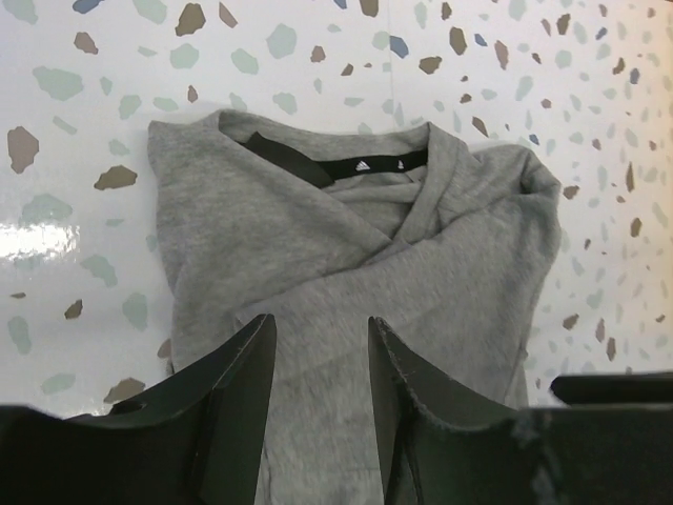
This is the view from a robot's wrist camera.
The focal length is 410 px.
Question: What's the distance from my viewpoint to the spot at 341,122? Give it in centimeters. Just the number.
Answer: 25.1

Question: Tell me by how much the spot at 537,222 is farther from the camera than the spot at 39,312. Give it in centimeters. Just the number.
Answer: 8.6

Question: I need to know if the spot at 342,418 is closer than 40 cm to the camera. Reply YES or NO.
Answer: YES.

